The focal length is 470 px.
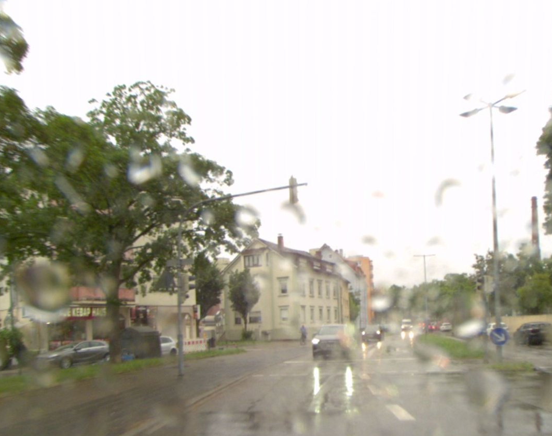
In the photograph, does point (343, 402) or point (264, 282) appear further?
point (264, 282)

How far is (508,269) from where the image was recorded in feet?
232

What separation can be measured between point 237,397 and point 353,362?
41.6 feet

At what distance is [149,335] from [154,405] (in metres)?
12.8

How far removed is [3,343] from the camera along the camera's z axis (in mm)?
25315

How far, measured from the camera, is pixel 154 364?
58.9 ft

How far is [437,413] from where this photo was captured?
7.86 m

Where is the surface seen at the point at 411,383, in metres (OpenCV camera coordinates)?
(3.82, 4.56, 12.24)

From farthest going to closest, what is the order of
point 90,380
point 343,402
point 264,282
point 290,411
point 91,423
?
point 264,282 > point 90,380 > point 343,402 > point 290,411 > point 91,423

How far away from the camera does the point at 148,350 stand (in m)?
21.4

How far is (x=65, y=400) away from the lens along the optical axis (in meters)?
10.5

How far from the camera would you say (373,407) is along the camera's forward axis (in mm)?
8772

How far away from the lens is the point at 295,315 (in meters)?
56.4

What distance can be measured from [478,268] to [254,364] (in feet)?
202

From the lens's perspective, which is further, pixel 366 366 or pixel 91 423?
pixel 366 366

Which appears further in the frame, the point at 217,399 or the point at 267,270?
the point at 267,270

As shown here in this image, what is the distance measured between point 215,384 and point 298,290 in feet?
143

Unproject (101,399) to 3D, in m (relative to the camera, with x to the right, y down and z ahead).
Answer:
(-3.97, 4.14, 10.43)

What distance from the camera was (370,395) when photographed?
10.6 metres

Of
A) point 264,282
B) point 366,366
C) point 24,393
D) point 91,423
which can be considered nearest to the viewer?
point 91,423

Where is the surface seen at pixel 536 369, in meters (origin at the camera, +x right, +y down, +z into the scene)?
(9.00, 5.10, 14.92)

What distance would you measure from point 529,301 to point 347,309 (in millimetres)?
30023

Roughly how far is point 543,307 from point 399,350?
1195 inches
